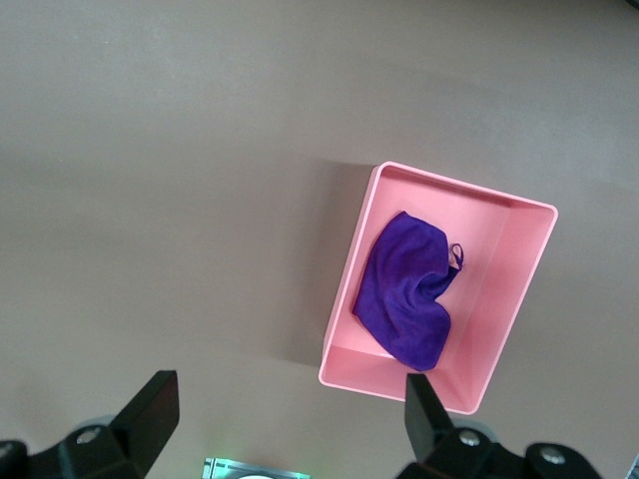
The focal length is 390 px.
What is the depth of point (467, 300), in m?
0.625
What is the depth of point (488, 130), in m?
0.558
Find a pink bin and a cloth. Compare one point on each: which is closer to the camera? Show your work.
Pink bin: pixel (344, 288), depth ≈ 51.9 cm
Cloth: pixel (405, 295), depth ≈ 58.0 cm
Compare the depths: 51.9 < 58.0
Closer: pink bin
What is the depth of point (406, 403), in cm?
14.5
